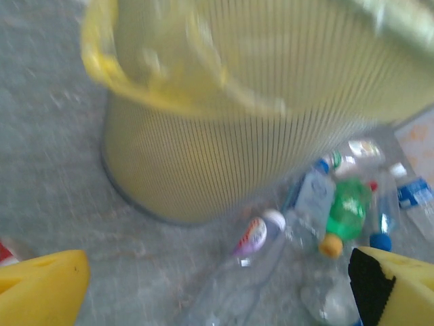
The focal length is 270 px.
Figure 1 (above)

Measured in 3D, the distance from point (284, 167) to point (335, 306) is 21.5 centimetres.
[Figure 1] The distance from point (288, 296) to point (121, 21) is 34.9 centimetres.
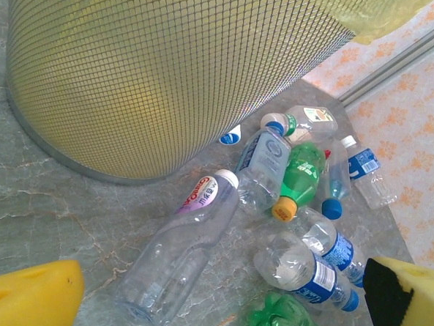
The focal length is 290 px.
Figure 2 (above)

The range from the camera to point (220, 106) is 20.3 centimetres.
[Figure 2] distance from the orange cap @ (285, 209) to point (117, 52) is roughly 28.3 centimetres
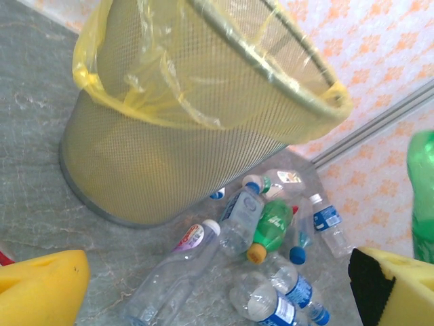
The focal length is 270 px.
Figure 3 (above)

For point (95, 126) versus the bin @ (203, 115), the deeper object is point (95, 126).
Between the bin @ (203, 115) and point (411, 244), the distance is 77.2 centimetres.
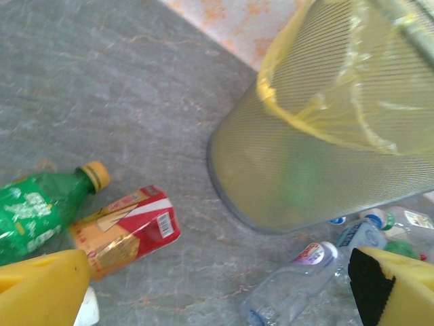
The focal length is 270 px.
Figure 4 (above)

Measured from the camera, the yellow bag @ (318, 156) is 25.3 centimetres away.
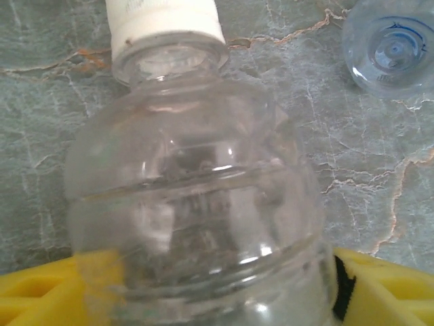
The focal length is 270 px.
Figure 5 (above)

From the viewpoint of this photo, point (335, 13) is 14.4 centimetres away.
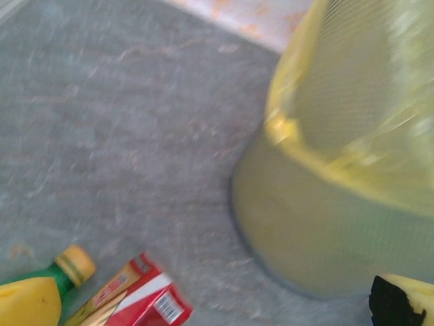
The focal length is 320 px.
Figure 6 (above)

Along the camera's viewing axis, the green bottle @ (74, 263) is 24.3 centimetres out.
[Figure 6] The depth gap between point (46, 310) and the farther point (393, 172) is 6.6 centimetres.
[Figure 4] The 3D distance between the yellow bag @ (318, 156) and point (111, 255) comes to 20.9 centimetres.
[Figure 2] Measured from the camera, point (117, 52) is 16.2 centimetres away.
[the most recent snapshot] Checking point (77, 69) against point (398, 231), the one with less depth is point (398, 231).
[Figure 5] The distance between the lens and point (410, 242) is 14.4 centimetres.
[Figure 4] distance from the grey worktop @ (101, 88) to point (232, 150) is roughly 20.2 centimetres
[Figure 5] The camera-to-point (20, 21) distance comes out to 9.2 centimetres.
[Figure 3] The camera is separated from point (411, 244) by 70.0 centimetres.
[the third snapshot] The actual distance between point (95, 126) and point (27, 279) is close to 22.0 centimetres.
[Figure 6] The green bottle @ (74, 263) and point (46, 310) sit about 17.2 centimetres from each other.
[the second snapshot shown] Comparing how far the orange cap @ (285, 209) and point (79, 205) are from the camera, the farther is the orange cap @ (285, 209).
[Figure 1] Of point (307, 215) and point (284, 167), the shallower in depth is point (284, 167).
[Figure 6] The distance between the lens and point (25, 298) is 7.8 centimetres.
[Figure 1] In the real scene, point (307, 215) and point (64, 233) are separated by 28.7 centimetres, point to point.
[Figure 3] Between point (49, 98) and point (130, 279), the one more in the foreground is point (130, 279).
